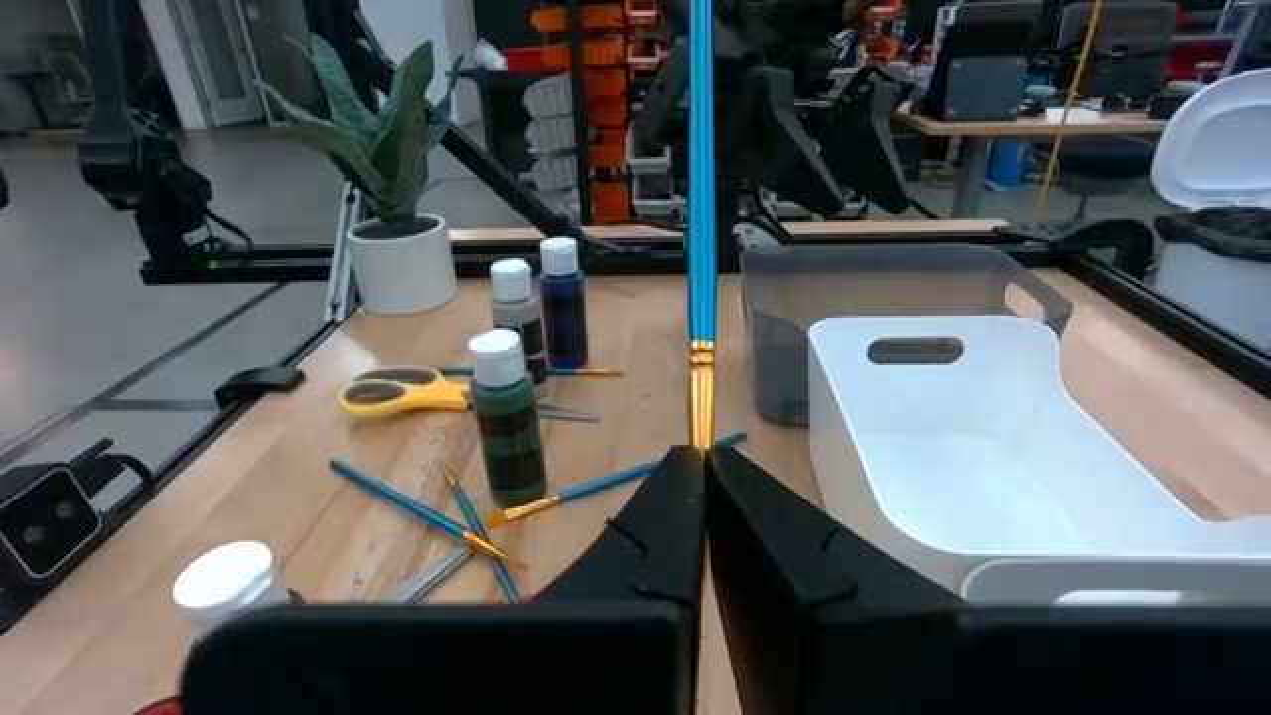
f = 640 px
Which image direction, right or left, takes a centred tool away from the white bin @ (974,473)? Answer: Left
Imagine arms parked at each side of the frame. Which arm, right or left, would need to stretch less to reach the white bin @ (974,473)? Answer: Right
